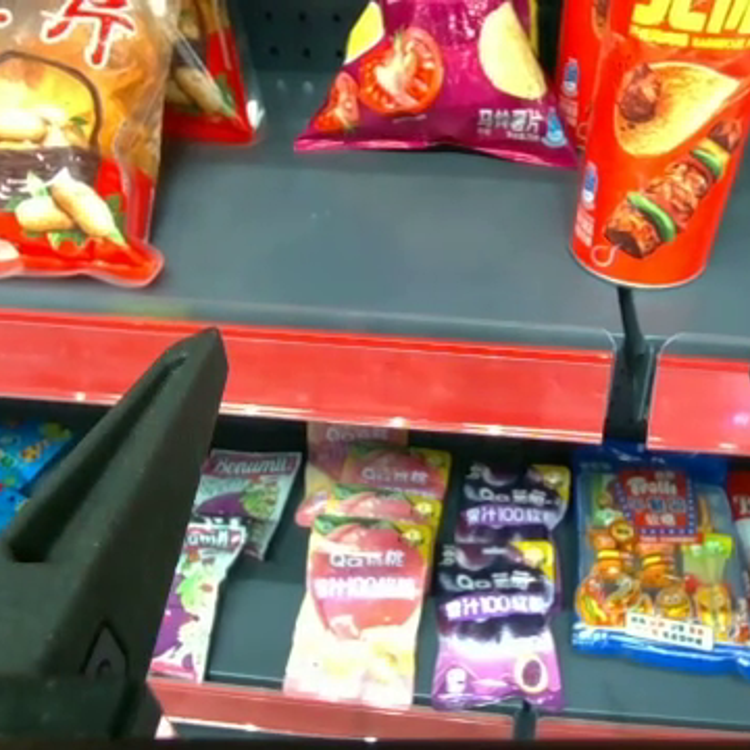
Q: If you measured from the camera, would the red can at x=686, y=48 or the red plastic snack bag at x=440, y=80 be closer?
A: The red can.
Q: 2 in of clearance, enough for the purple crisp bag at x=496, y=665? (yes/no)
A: No.
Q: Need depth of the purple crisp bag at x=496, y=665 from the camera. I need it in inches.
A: 23.3 in.
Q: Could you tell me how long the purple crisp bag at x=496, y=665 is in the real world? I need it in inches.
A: 5.6 in.
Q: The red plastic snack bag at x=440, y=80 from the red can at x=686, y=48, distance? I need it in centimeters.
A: 16.4 cm.
